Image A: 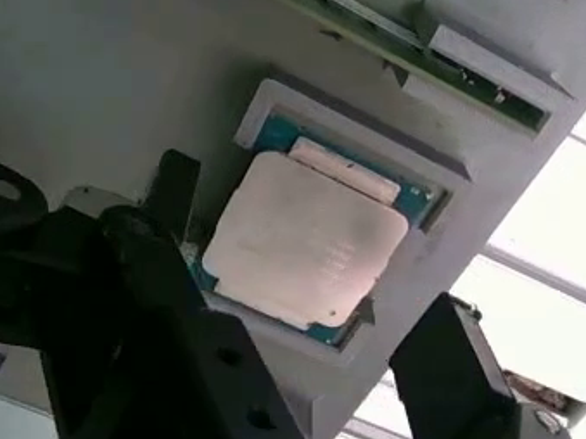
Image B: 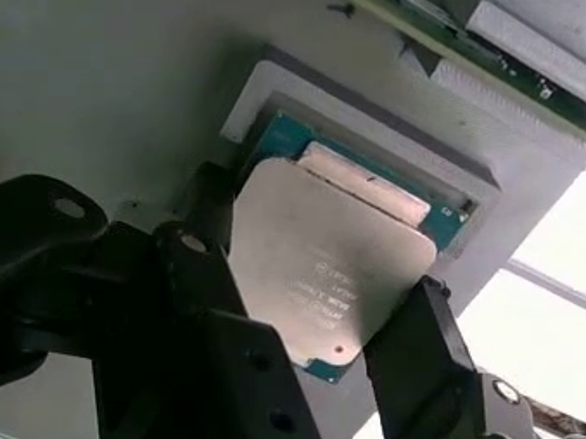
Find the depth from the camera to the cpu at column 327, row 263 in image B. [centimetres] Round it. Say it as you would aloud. fifteen centimetres
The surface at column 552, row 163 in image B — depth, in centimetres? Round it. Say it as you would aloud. fifteen centimetres
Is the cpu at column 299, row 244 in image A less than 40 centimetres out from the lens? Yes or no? yes
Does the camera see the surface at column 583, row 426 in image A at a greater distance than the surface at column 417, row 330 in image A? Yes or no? yes
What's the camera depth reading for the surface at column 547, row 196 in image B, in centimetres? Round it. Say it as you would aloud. sixteen centimetres
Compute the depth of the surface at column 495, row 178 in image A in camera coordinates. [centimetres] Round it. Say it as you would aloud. eighteen centimetres
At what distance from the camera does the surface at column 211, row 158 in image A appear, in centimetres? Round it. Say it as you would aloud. eighteen centimetres
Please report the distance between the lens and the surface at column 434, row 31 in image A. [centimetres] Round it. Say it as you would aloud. fourteen centimetres
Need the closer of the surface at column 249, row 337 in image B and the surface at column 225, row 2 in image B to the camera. the surface at column 249, row 337 in image B
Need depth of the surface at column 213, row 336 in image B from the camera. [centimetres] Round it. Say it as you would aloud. nine centimetres
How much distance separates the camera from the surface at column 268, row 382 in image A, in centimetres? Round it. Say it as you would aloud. nine centimetres
